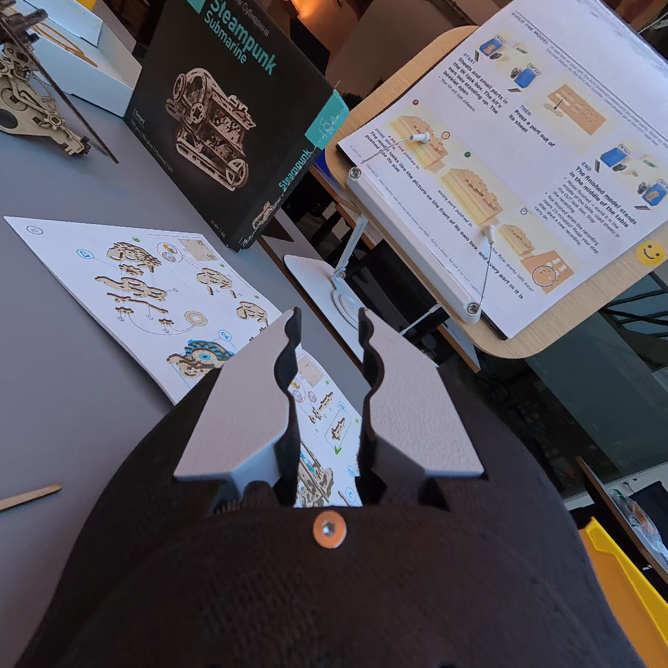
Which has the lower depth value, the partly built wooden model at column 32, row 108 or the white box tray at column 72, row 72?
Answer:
The partly built wooden model
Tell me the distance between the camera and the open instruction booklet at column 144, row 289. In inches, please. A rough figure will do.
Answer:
7 in
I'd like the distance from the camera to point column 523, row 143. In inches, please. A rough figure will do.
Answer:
12 in
